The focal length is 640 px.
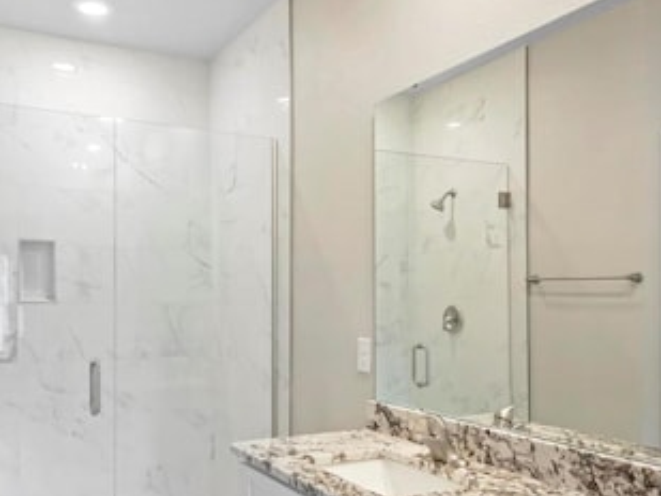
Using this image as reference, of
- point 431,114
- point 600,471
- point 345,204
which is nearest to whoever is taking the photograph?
point 600,471

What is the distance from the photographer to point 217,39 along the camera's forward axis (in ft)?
11.1

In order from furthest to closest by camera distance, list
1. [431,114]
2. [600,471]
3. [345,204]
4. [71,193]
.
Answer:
[71,193] > [345,204] > [431,114] > [600,471]

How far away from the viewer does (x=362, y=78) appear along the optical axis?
2.41 m

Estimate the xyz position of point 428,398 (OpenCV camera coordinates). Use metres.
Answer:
(0.31, 0.49, 2.05)

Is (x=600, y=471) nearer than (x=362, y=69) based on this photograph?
Yes

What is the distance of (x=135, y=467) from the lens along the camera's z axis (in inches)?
123

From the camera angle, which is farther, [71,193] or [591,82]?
[71,193]

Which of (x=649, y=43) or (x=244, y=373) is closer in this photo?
(x=649, y=43)

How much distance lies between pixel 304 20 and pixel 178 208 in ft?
3.62

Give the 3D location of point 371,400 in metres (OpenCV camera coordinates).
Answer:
(0.14, 0.55, 2.26)

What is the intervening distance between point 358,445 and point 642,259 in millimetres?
973

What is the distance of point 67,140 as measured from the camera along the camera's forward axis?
3009 millimetres

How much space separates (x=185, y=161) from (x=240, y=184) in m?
0.36

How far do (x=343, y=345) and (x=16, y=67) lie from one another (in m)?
2.14

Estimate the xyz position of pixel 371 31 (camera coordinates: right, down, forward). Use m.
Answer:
(0.13, -0.75, 2.38)

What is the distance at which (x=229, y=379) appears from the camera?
10.6 feet

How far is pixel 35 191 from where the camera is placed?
2.93 metres

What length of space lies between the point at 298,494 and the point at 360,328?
0.87 meters

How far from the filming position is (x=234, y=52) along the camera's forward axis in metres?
3.38

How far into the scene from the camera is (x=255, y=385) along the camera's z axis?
3012mm

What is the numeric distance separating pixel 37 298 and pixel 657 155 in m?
2.56

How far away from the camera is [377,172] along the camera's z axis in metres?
2.29
